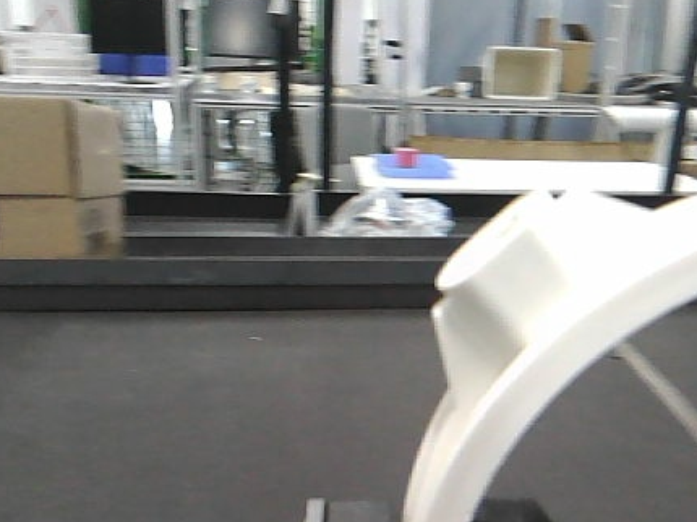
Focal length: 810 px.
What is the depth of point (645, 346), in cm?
109.7
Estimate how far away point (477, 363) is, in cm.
10.8
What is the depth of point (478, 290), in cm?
10.3
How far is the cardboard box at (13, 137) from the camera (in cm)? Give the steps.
Real span ≈ 13.7 cm
Edges: (12, 195), (14, 97)
Span in pixels = √((14 - 12)² + (195 - 97)²) = 98 px
Distance = focal length · real span / span in pixels = 810 · 13.7 / 98 = 113.2 cm
